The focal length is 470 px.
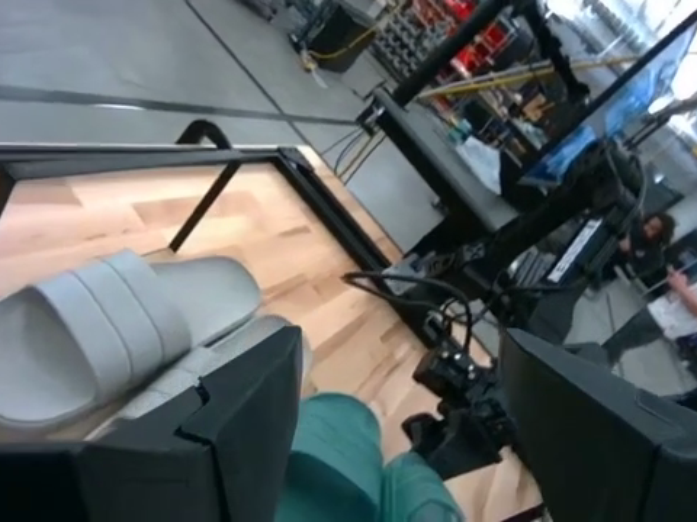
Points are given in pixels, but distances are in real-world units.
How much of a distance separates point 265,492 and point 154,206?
56.0 cm

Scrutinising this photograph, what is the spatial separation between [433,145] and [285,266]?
2.098 ft

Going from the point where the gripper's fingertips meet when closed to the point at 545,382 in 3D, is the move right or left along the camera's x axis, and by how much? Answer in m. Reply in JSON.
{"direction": "right", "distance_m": 0.022}

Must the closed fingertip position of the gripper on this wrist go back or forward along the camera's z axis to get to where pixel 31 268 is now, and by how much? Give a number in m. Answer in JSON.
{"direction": "forward", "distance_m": 0.317}

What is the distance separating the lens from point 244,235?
0.667m

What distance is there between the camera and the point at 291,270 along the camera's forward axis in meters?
0.692

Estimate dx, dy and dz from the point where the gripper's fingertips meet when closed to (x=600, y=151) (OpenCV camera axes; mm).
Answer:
(323, -166, 507)

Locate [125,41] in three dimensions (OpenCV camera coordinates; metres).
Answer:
(-1.251, -1.235, 2.661)

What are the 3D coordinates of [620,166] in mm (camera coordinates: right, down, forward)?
(352, -123, 598)

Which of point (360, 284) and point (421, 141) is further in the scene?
point (421, 141)

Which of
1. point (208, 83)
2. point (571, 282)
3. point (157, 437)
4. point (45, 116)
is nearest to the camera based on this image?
point (157, 437)

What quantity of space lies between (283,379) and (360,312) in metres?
0.661

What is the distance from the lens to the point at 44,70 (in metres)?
2.062

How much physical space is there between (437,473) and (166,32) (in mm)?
3366

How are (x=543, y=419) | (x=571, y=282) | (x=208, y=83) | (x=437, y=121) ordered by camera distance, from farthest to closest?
(x=208, y=83) > (x=437, y=121) > (x=571, y=282) > (x=543, y=419)

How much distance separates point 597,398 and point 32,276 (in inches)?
18.71

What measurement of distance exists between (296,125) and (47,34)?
1669 mm

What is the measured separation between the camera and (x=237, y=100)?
3148mm

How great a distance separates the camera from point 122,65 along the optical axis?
8.175 feet

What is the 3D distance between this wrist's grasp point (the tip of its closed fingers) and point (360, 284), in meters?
0.685

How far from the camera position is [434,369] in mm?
495

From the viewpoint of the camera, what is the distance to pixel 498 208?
1188mm

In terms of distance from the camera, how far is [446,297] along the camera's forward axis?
78.1 cm

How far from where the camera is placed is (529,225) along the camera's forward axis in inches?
26.56

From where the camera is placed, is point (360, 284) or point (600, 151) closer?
point (600, 151)

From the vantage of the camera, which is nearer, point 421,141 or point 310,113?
point 421,141

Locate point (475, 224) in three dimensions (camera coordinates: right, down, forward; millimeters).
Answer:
(293, -85, 1081)
